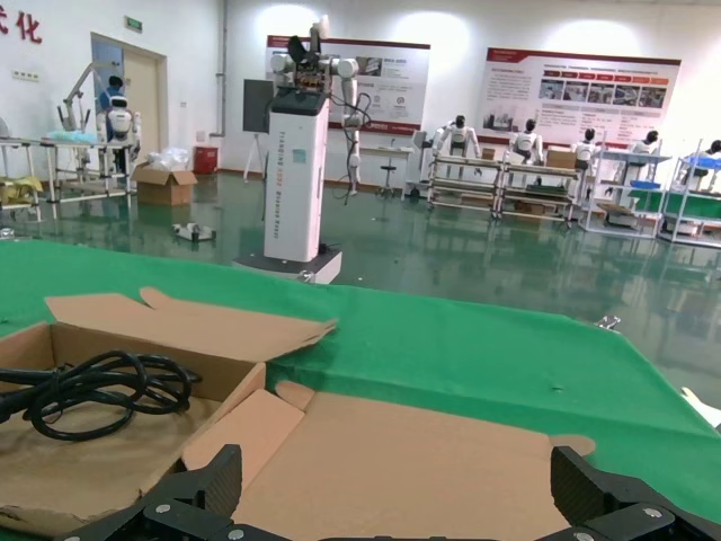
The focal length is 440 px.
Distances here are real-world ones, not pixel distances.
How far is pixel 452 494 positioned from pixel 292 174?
2.31 metres

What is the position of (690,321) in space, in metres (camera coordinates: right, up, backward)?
(2.296, -0.341, -3.064)

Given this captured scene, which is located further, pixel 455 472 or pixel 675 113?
pixel 675 113

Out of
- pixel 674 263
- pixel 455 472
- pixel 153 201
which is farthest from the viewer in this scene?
pixel 153 201

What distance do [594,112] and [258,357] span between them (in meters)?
6.88

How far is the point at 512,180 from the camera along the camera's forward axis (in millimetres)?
6051

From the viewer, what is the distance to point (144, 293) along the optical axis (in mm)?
658

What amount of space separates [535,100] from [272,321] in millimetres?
6536

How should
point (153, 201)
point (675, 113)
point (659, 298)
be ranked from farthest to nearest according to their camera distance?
1. point (675, 113)
2. point (153, 201)
3. point (659, 298)

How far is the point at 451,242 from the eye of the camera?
14.749ft

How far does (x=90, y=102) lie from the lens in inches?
202.57

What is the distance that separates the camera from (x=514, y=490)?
345 millimetres

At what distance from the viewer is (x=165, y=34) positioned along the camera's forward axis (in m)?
5.93

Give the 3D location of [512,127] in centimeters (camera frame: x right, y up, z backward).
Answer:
(211.7, 206.5, -624.5)

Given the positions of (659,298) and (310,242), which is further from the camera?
(659,298)

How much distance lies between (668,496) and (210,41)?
25.501ft

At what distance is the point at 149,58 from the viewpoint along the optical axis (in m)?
5.84

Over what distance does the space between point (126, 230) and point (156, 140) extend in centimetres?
270.7

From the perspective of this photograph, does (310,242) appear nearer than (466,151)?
Yes

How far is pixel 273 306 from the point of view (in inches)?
27.32

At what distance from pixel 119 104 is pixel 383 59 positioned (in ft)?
11.54

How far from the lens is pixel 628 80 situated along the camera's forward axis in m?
5.88

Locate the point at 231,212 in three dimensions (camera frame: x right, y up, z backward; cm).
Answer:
(-150.1, 69.4, -503.8)
